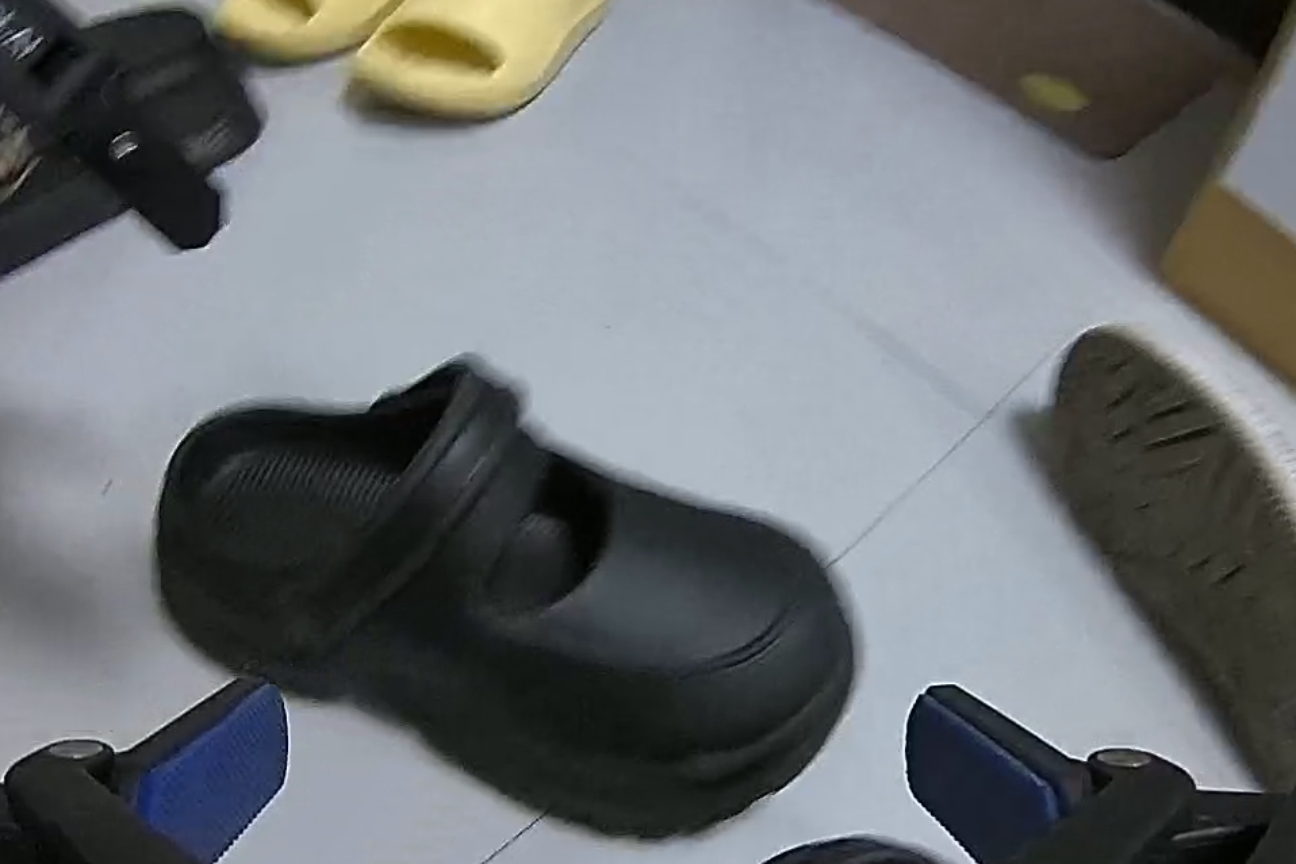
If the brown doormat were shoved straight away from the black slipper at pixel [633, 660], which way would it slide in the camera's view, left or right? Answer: Right.
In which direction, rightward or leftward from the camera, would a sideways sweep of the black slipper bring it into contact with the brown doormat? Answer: Rightward.
